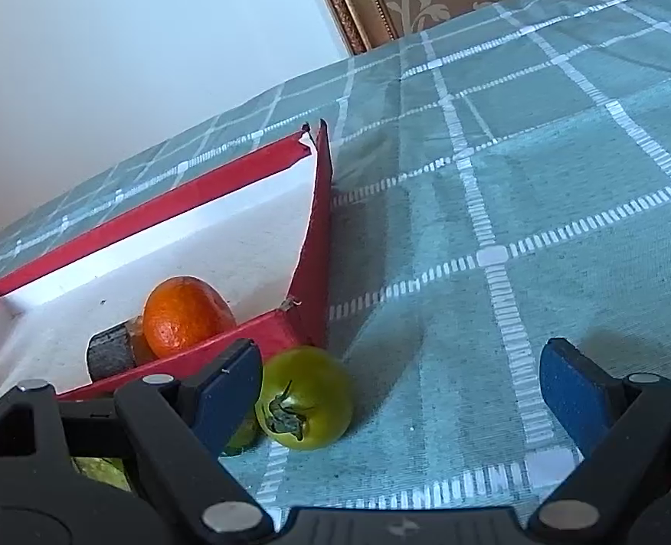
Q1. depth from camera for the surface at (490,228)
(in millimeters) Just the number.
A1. 246

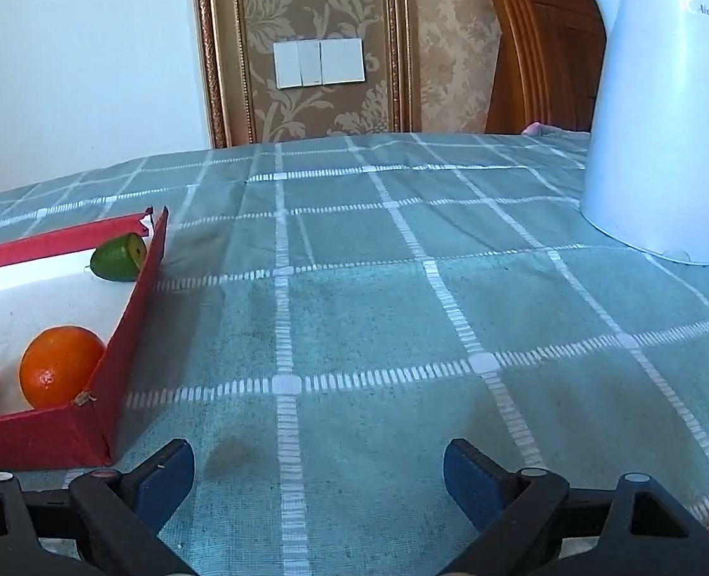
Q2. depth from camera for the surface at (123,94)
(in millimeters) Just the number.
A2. 758

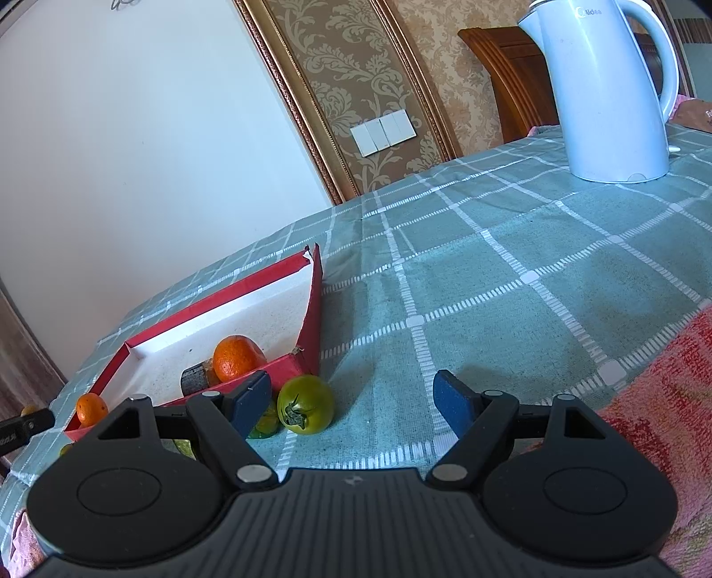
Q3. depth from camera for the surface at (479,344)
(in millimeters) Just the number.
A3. 186

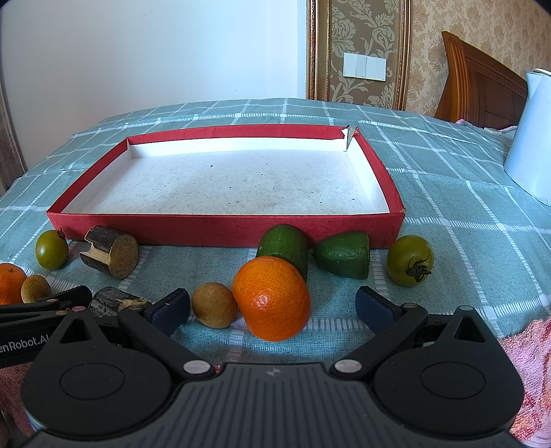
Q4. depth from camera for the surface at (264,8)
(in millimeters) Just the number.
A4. 616

